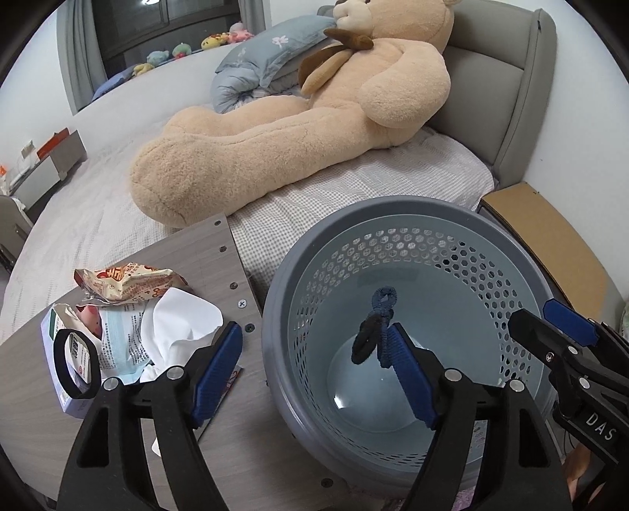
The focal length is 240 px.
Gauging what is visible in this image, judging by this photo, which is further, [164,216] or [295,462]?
[164,216]

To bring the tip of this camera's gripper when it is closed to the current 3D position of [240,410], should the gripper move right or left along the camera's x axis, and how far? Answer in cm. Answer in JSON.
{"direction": "left", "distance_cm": 5.3}

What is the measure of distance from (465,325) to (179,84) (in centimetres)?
179.2

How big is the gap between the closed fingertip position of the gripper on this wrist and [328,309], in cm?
15.2

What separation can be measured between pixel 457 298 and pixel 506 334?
0.290 feet

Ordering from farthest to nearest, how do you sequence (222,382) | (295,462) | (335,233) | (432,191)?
1. (432,191)
2. (335,233)
3. (295,462)
4. (222,382)

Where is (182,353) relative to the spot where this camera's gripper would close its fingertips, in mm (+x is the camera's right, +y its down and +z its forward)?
(-97, 32, 19)

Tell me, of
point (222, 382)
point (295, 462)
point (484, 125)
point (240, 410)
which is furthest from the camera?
point (484, 125)

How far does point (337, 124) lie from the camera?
0.451 m

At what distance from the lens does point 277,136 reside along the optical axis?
0.406m

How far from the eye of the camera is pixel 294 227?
41.5 cm

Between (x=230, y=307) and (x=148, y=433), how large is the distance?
0.140 m

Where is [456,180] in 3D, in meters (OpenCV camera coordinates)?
(0.354, -0.209, 0.504)

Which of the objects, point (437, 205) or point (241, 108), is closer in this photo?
point (437, 205)

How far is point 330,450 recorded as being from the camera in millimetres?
104

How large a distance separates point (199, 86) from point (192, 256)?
155.4cm

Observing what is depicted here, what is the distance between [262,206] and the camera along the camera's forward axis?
451 mm

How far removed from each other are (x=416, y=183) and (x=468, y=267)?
12.14 inches

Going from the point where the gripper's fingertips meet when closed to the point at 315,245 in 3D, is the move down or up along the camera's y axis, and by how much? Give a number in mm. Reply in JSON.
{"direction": "up", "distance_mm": 50}

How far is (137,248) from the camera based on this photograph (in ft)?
1.303

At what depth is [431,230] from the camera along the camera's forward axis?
0.249m

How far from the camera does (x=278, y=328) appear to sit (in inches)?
6.07

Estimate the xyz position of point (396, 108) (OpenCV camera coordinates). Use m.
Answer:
(0.154, -0.292, 0.369)

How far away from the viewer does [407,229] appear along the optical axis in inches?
10.05

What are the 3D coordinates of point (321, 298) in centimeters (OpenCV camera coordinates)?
(0.7, 3.8, 25.6)

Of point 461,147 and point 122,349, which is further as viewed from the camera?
point 461,147

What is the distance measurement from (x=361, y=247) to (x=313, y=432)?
19.3 cm
